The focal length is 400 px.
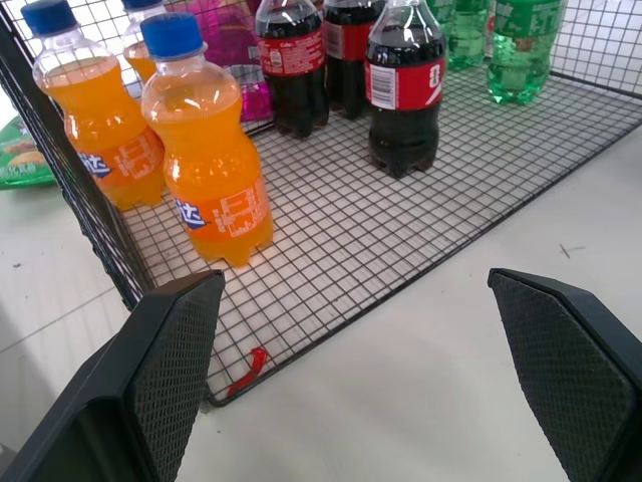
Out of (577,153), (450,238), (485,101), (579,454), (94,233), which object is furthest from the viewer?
(485,101)

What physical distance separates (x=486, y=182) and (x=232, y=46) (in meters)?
0.30

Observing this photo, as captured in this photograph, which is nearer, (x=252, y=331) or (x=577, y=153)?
(x=252, y=331)

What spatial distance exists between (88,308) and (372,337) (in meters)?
0.20

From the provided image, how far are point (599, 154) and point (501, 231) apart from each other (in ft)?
0.47

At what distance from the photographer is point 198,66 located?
0.20 m

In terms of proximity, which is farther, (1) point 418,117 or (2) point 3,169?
(2) point 3,169

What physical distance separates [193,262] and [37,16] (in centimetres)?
18.5

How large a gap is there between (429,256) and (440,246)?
0.01 meters

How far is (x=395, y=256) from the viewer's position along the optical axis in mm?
274

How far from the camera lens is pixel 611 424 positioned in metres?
0.06

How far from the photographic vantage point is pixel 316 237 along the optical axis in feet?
0.97

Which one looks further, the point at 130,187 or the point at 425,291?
the point at 130,187

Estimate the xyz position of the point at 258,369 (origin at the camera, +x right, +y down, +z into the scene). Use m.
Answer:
(-0.035, 0.070, 0.222)

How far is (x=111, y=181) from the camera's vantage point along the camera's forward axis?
320mm

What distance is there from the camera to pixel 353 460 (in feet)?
0.60

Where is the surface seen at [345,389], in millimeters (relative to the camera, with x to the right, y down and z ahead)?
(13, 76, 208)

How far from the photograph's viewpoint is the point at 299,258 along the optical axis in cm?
28.4

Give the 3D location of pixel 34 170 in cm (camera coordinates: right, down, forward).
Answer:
(-26.4, -6.9, 35.7)

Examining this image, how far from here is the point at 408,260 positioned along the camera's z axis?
26.9 cm

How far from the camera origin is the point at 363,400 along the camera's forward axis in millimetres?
202

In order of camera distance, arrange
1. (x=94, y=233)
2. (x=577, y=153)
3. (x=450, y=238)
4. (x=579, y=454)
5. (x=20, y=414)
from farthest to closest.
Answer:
(x=577, y=153), (x=450, y=238), (x=20, y=414), (x=94, y=233), (x=579, y=454)

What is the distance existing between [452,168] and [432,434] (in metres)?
0.23
